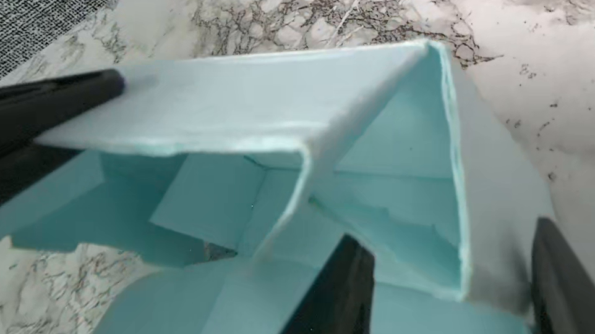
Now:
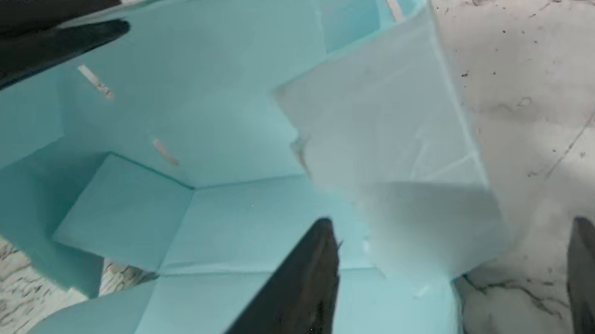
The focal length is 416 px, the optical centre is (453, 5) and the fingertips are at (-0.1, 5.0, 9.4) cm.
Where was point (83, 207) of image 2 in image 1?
[172, 195]
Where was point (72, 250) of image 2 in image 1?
[163, 230]
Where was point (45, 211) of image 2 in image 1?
[139, 201]
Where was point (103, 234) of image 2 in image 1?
[184, 220]
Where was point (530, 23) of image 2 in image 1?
out of view
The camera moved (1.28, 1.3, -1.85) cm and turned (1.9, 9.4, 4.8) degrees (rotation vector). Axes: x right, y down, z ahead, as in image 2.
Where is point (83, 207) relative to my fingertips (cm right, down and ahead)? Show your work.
Same point in image 1: (172, 195)
Lens distortion: small
With the camera's turn undone = (172, 195) rotated by (-1.9, -9.4, -4.8) degrees = (74, 270)
Disparity in y = 270 - 207 = 63 px
Pixels from centre = 270 - 5 = 265 px
Depth = (focal length * move down - pixels from centre * move ahead) / disparity = (416 * 1.3 - 265 * (-1.85)) / 63 = (540.8 - (-490.25)) / 63 = 1031.05 / 63 = 16.4 cm
Right of the camera ≈ -14.6 cm
Down from the camera ≈ 7.5 cm
From the fingertips = (right, down, depth) - fingertips = (-14.6, 7.5, 16.4) - (-0.1, 5.0, 9.4) = (-14.5, 2.5, 7.0) cm
Is that point where the fingertips would close? no
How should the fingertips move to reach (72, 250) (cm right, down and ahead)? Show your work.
Same point in image 1: (163, 230)
Lens distortion: small
With the camera's turn undone = (163, 230) rotated by (-1.9, -9.4, -4.8) degrees = (65, 313)
Disparity in y = 313 - 250 = 63 px
Pixels from centre = 313 - 5 = 308 px
Depth = (focal length * move down - pixels from centre * move ahead) / disparity = (416 * 1.3 - 308 * (-1.85)) / 63 = (540.8 - (-569.8)) / 63 = 1110.6 / 63 = 17.6 cm
Right of the camera ≈ -16.1 cm
Down from the camera ≈ 9.8 cm
From the fingertips = (right, down, depth) - fingertips = (-16.1, 9.8, 17.6) - (-0.1, 5.0, 9.4) = (-16.0, 4.8, 8.2) cm
Is that point where the fingertips would close? no
